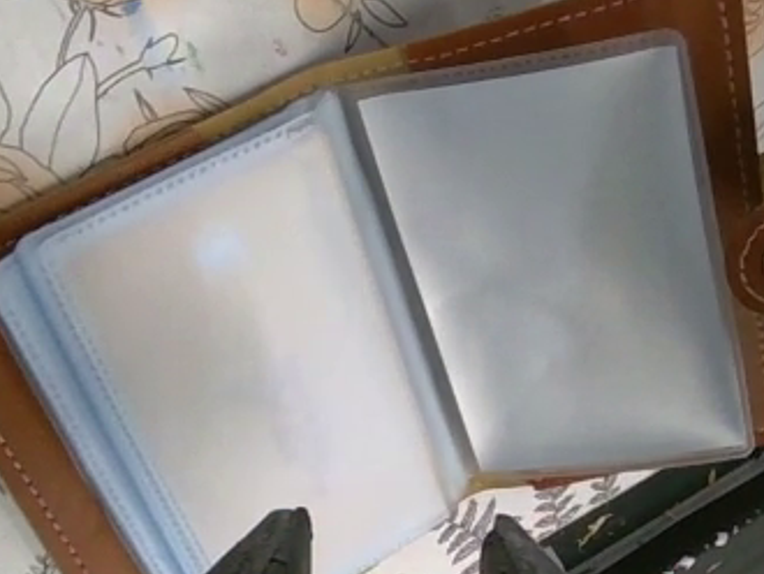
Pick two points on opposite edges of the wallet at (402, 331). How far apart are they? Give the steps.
Actual span ≈ 9.4 cm
Opposite edges: (318, 68), (456, 496)
Span in pixels = √((456 - 318)² + (496 - 68)²) = 450 px
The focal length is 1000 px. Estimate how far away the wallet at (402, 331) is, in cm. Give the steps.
Depth = focal length × actual span / span in pixels = 1000 × 9.4 / 450 = 20.9 cm
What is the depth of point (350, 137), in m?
0.179
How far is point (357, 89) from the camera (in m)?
0.178
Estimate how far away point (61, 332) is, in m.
0.163
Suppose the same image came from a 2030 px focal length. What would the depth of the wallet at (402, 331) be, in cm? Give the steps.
Depth = focal length × actual span / span in pixels = 2030 × 9.4 / 450 = 42.4 cm
